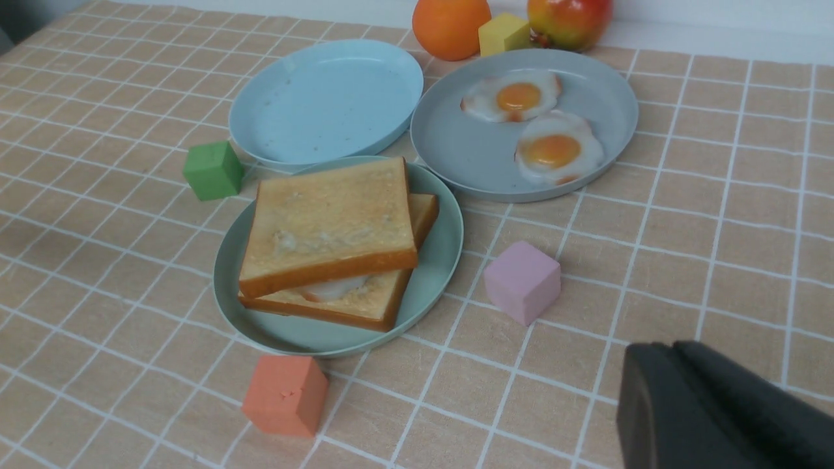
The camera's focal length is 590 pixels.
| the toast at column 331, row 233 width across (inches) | 4 |
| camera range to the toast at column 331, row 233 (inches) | 16 |
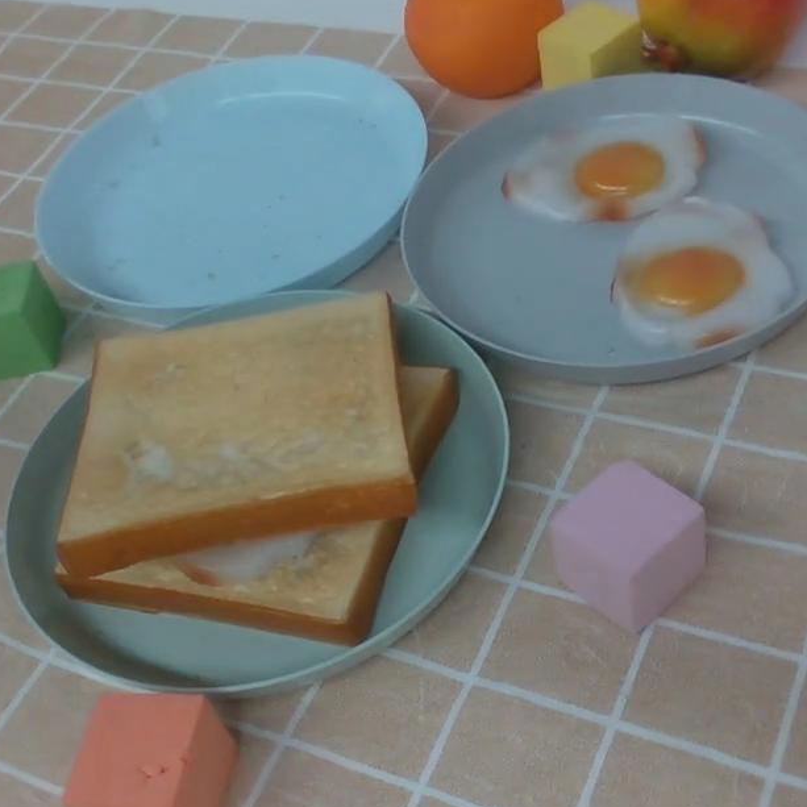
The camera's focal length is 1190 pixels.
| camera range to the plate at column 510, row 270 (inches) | 20 |
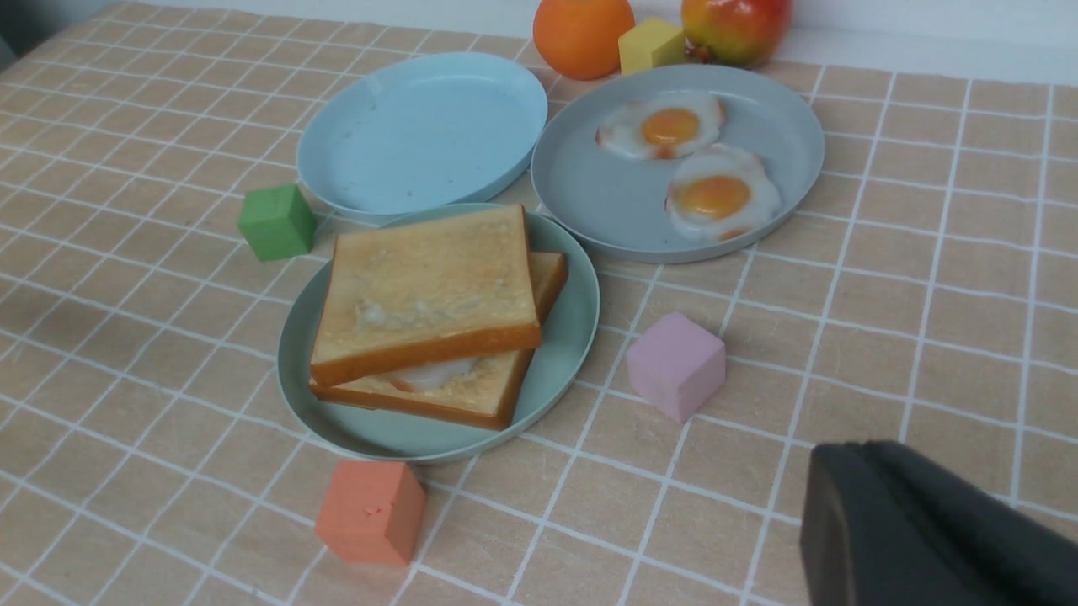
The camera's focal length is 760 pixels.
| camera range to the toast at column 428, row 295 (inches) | 16 |
